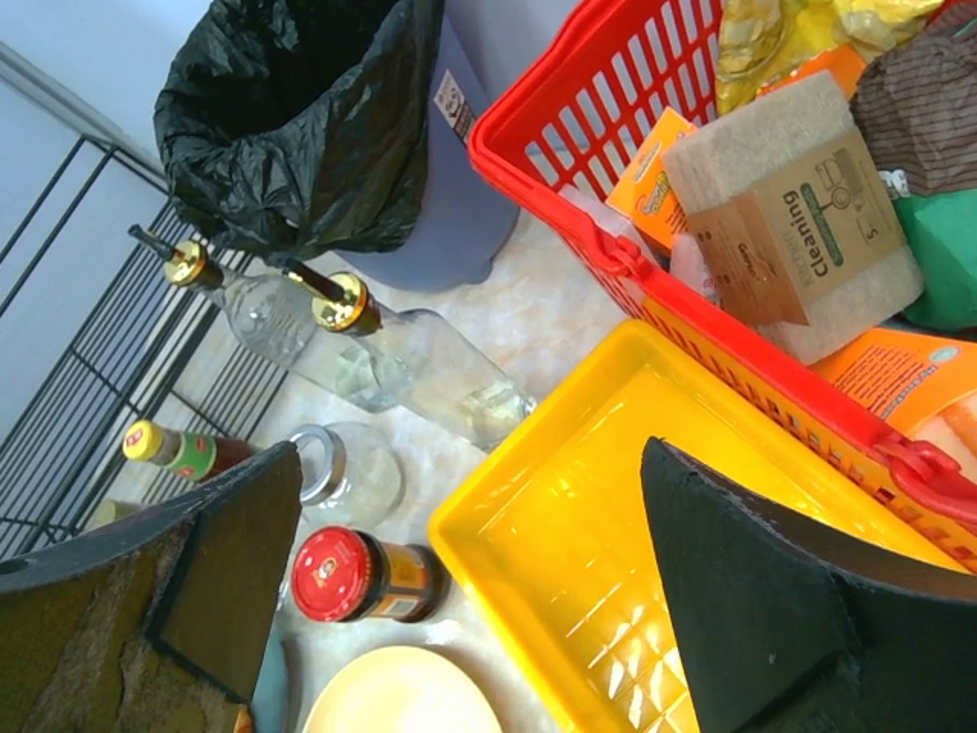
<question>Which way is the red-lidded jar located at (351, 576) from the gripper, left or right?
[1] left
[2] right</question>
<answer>[1]</answer>
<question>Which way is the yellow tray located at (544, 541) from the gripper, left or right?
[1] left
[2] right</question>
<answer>[2]</answer>
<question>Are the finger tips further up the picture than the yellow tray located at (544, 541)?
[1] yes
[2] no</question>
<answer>[1]</answer>
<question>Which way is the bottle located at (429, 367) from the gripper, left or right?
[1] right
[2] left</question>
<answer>[2]</answer>
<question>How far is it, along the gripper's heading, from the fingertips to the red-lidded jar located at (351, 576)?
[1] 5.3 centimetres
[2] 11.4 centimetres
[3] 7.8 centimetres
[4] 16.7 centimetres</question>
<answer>[3]</answer>
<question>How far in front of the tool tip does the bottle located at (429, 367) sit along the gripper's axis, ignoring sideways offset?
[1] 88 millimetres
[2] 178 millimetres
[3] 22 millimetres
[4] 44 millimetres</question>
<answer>[2]</answer>
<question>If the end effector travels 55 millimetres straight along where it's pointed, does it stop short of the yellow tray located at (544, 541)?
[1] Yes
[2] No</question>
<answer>[1]</answer>
